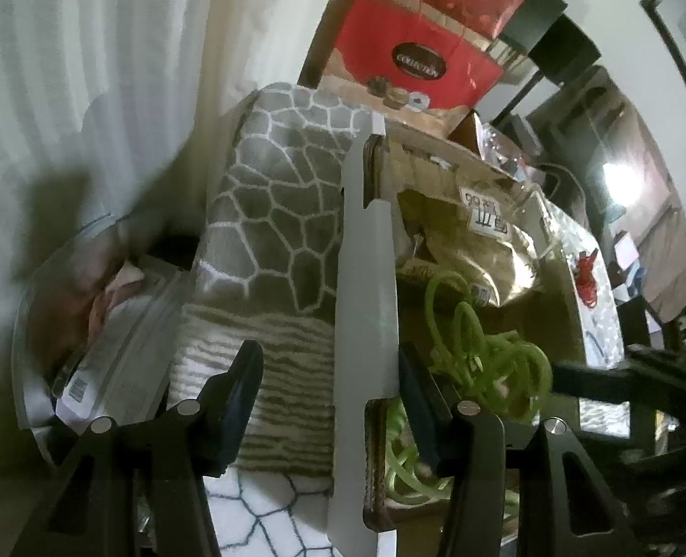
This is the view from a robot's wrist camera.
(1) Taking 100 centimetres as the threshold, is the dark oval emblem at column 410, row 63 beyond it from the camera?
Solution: No
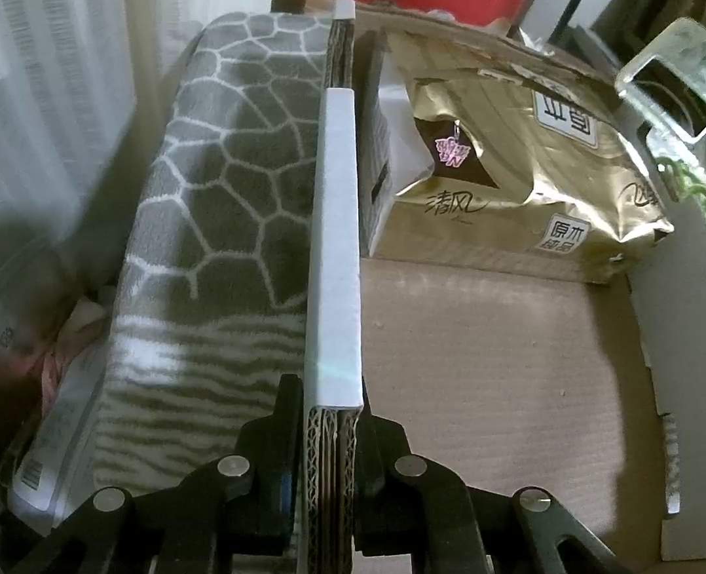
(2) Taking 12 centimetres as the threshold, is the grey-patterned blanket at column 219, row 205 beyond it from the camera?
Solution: Yes
